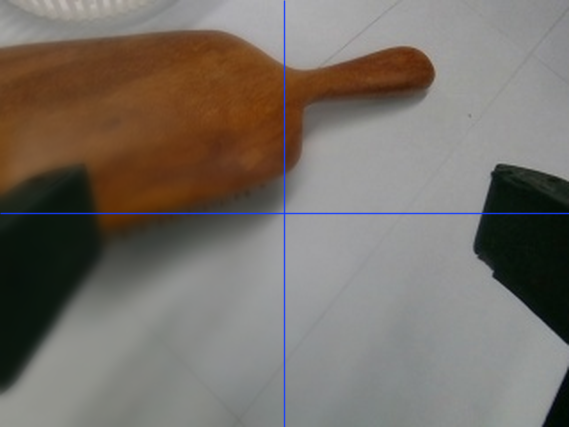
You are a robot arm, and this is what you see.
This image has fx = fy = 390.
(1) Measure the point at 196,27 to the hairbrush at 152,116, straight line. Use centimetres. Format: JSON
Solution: {"answer_cm": 10.8}
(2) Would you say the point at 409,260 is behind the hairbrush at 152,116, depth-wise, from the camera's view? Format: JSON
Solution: {"answer": true}
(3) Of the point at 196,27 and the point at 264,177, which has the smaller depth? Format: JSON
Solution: {"answer": "point at 264,177"}
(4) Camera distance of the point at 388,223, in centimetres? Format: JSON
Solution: {"answer_cm": 20.5}
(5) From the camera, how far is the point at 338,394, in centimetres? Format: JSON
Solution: {"answer_cm": 16.8}
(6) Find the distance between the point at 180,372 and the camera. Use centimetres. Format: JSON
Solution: {"answer_cm": 15.6}
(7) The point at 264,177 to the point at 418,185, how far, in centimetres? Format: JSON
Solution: {"answer_cm": 9.9}
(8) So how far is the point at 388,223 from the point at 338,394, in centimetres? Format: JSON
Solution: {"answer_cm": 8.7}
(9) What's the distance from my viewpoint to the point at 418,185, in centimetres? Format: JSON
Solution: {"answer_cm": 21.8}
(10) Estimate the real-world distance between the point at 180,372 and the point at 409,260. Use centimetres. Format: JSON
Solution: {"answer_cm": 12.2}
